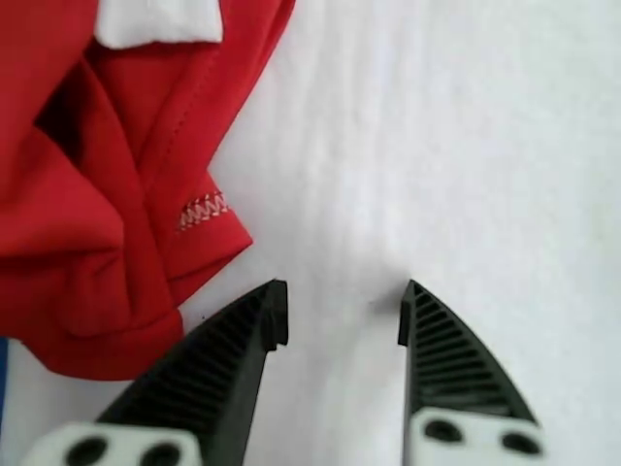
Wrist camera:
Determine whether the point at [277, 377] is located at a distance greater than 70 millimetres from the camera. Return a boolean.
true

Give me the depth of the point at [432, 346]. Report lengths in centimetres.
9.6 centimetres

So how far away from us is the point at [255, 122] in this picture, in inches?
4.9 inches

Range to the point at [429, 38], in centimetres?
11.4 centimetres

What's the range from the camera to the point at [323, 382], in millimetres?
131 millimetres

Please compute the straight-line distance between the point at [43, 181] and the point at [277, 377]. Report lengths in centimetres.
8.3 centimetres

